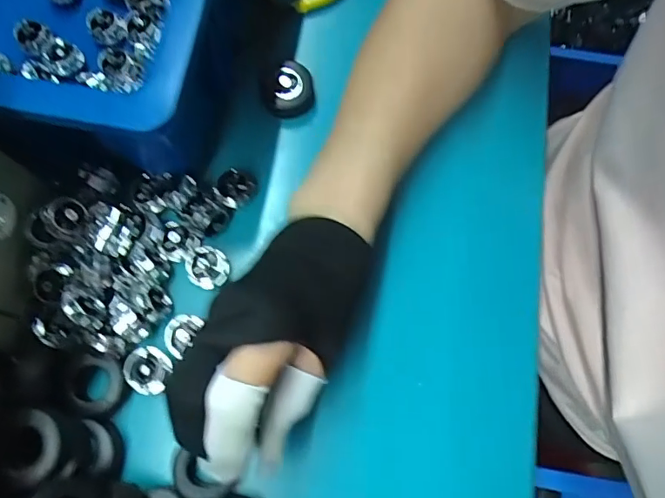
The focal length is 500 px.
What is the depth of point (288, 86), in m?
0.33
